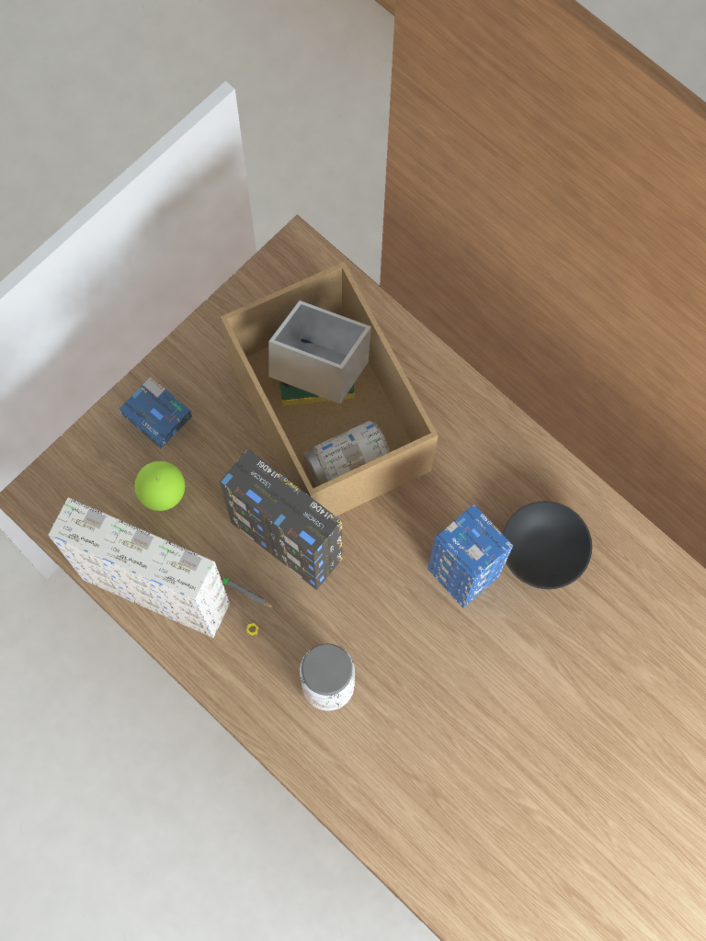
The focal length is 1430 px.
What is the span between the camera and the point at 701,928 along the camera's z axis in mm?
1990

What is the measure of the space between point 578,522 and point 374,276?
4.212 ft

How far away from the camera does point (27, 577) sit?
3.05 meters

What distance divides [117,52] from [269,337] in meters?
1.52

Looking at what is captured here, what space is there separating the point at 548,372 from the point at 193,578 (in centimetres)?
103.5

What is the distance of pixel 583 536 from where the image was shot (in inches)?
83.71

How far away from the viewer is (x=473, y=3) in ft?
6.27

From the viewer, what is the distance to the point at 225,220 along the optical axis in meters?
2.45

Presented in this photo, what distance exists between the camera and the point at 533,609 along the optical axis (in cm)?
212.3

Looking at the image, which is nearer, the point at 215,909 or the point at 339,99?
the point at 215,909

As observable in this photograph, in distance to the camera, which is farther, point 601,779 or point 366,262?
point 366,262

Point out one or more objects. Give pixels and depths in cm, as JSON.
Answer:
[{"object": "bin", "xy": [320, 357], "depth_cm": 210.5}]

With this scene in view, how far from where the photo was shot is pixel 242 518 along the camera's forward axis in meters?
2.07

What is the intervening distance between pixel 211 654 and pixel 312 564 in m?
0.23

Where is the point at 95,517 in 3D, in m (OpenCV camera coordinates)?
(-0.339, 0.062, 1.886)

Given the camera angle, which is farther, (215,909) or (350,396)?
(215,909)

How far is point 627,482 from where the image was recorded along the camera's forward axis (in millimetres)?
2783

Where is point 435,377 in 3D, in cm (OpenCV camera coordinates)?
(12.8, -14.5, 223.2)
